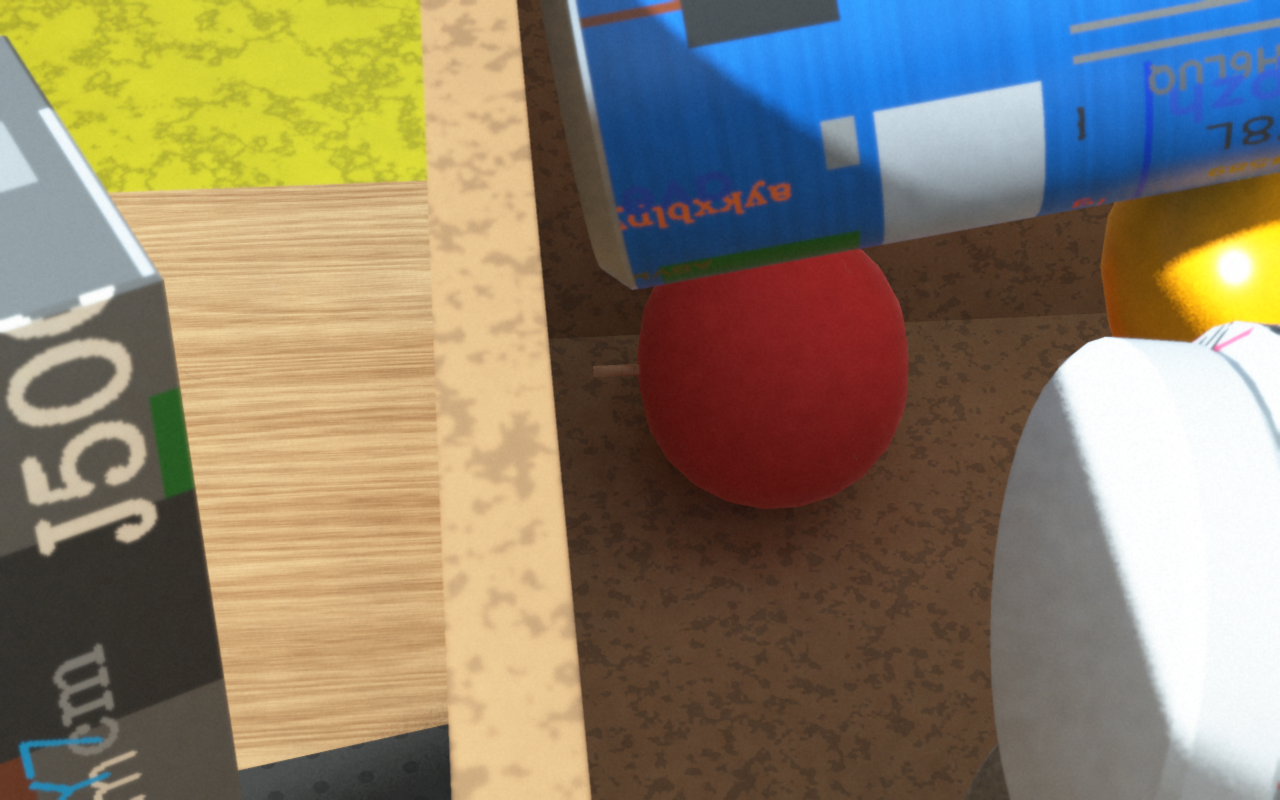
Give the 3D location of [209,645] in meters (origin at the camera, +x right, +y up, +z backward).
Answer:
(-0.061, -0.035, -0.340)

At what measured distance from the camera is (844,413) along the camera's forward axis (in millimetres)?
507

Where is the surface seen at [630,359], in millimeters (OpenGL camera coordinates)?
(-2, 10, -582)

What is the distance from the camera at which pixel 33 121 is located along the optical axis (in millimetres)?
318

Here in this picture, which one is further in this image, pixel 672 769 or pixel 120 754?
pixel 672 769

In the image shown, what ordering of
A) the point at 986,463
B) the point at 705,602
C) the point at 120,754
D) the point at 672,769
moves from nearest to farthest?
the point at 120,754 → the point at 672,769 → the point at 705,602 → the point at 986,463

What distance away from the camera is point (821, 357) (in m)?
0.503

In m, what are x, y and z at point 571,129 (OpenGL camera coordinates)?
(-0.009, 0.037, -0.334)

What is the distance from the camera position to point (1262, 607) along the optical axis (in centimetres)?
28.4

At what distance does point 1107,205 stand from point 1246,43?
24.7 centimetres

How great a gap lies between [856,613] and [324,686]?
11.5 cm

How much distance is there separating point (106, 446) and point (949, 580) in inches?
10.32

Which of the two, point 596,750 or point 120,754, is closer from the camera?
point 120,754

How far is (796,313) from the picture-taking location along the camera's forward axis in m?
0.503

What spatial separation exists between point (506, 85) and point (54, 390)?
0.067 m

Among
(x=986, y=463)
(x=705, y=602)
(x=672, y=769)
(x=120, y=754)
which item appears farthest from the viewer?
(x=986, y=463)

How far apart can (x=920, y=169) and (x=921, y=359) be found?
247mm

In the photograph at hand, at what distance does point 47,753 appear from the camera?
0.337m

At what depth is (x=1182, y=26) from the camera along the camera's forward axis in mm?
328

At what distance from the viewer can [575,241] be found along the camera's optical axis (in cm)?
56.7

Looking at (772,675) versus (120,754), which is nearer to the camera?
(120,754)

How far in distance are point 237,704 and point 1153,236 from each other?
223 millimetres

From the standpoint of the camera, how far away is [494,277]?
26.4cm
